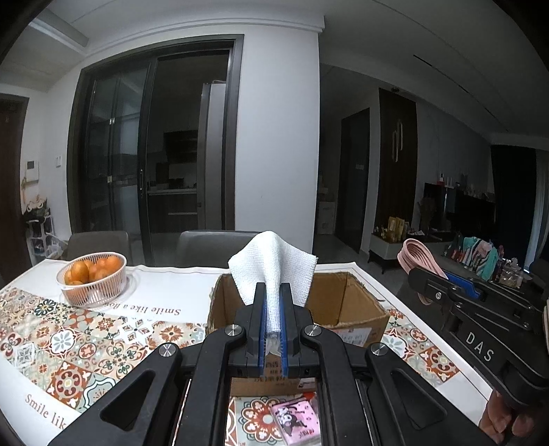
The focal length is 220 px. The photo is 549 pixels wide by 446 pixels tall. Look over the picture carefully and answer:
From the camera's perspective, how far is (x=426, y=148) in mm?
2353

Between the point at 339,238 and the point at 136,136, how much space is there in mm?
3267

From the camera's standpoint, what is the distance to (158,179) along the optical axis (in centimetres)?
331.3

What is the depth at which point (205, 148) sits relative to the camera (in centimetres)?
155.2

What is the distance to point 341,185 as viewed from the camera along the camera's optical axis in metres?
3.512

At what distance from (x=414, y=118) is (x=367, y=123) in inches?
28.15

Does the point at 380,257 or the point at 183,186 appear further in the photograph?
the point at 183,186

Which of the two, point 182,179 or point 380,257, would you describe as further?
point 182,179

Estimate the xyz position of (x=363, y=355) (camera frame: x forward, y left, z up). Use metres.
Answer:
(0.065, -0.034, -0.049)

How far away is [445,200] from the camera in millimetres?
2402

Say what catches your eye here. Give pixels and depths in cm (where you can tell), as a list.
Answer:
- pink band (420, 255)
- open cardboard box (347, 304): 35.3 cm
- patterned tablecloth (66, 339)
- pink packet (299, 421)
- white woven cloth (272, 266): 13.3 cm

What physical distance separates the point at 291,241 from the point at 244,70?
1.321 metres

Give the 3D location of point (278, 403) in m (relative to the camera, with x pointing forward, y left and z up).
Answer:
(0.215, -0.007, -0.245)

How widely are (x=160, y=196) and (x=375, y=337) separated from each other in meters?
3.573

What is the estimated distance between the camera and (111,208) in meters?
1.423

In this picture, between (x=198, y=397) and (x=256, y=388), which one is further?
(x=256, y=388)

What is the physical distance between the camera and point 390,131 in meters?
2.237

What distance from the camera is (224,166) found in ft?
4.667
